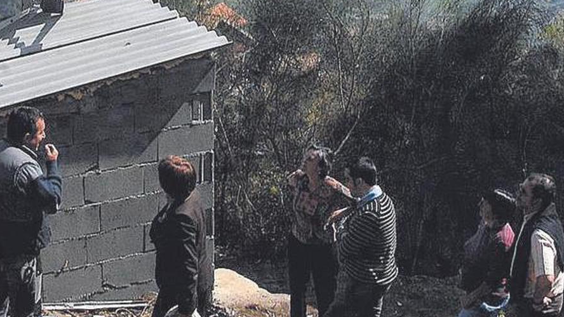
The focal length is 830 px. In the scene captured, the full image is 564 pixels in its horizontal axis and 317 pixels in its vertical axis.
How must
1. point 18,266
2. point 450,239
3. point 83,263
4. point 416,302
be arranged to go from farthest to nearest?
point 450,239
point 416,302
point 83,263
point 18,266

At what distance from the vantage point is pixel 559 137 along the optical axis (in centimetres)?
1211

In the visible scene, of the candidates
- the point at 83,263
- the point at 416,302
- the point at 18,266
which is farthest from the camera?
the point at 416,302

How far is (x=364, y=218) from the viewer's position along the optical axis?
16.2ft

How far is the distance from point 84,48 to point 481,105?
7.04 metres

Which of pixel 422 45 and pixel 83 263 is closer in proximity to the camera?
pixel 83 263

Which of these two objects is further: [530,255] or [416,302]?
[416,302]

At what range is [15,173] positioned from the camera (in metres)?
4.51

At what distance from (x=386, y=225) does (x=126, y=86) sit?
2881mm

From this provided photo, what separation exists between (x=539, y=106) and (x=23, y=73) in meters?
8.16

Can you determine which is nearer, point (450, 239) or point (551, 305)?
point (551, 305)

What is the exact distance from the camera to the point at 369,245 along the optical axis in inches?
195

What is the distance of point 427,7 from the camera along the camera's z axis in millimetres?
13014

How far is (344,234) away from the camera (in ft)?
16.8

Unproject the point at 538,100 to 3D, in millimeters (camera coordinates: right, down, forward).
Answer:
(3790, -853, 12288)

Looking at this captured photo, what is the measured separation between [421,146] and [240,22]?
3.48m

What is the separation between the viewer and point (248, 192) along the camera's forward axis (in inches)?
496

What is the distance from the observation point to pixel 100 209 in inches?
273

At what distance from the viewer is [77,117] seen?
6661 mm

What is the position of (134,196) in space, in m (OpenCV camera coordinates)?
(-1.27, 0.33, 7.11)

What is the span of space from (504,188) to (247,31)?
4.52 meters

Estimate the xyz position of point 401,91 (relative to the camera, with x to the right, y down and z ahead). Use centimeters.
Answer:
(179, -101, 1244)

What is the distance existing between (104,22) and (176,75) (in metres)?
1.13
